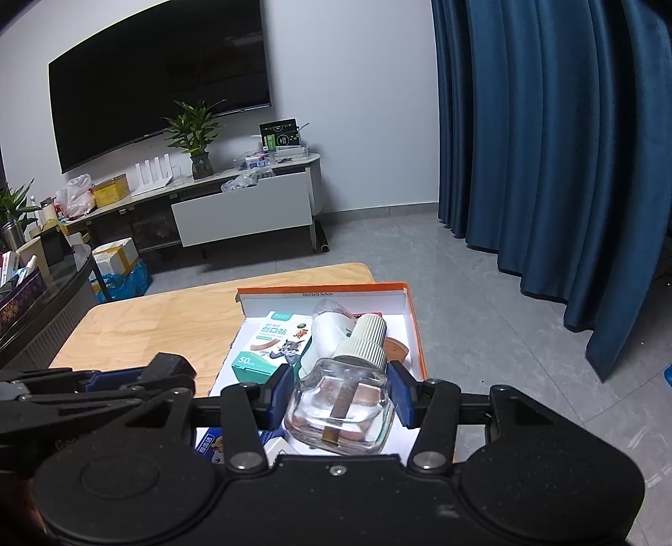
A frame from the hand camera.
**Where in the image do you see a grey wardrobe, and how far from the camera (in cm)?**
I don't see a grey wardrobe.

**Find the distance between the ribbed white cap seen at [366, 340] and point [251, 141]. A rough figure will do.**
169 centimetres

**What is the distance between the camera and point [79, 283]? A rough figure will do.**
56 centimetres

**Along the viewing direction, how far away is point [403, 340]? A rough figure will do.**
36 centimetres

